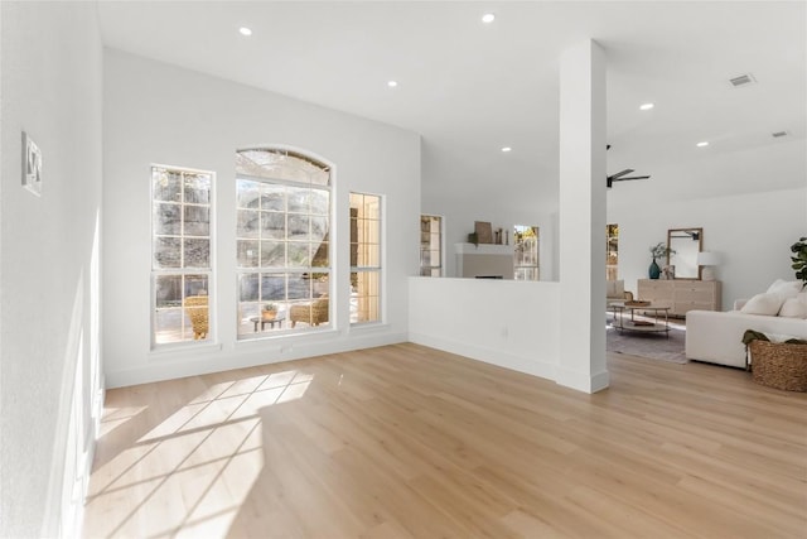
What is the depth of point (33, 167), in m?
0.921
